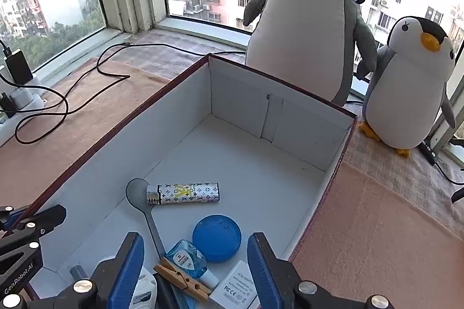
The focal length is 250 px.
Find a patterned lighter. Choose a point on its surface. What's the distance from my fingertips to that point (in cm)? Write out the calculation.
Where the fingertips would meet: pixel (197, 242), depth ~ 12.9 cm
Patterned lighter: pixel (183, 194), depth ~ 27.9 cm
Forward = object depth - fingertip depth = 27.9 - 12.9 = 15.0 cm
Right of the fingertips ~ -1.4 cm
Down from the fingertips ~ -1.3 cm
Straight-line distance = sqrt(forward**2 + right**2 + down**2) = sqrt(15.0**2 + (-1.4)**2 + (-1.3)**2) = 15.1 cm
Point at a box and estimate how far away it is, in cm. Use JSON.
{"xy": [312, 151], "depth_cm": 28.9}
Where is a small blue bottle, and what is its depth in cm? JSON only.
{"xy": [187, 259], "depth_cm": 22.6}
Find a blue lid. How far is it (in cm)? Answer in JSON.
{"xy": [216, 237], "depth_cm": 24.5}
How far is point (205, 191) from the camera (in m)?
0.281
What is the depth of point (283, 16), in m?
0.284
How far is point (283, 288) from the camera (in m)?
0.076
